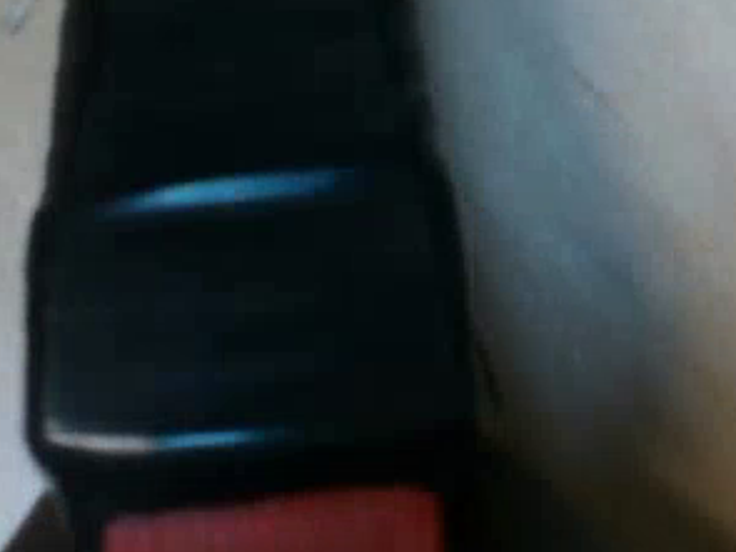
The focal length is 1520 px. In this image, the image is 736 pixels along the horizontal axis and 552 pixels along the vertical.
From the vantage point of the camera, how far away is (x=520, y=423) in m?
0.12

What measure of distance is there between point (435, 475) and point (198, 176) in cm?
2.2

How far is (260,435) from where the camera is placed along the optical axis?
85mm

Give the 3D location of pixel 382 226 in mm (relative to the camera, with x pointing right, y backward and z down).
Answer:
(1, -89, -3)

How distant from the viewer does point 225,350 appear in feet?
0.28

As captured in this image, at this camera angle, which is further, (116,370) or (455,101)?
(455,101)

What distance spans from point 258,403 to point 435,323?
11 millimetres

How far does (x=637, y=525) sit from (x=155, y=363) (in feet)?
0.17

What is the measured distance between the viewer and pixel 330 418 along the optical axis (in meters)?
0.09

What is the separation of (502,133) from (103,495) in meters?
0.05

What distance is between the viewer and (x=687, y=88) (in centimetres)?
12.5

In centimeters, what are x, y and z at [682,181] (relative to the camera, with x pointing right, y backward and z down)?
(2.5, -12.5, -0.8)

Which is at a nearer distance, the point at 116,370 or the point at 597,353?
the point at 116,370

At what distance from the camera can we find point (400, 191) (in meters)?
0.09

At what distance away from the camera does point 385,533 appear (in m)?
0.08

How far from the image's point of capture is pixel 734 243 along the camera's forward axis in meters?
0.12

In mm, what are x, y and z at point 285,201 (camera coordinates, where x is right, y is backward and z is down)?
(-5, -89, -4)

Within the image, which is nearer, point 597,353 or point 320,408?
point 320,408

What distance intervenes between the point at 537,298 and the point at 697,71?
0.074 feet

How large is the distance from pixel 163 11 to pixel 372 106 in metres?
0.01

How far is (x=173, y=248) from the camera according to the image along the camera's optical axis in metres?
0.09
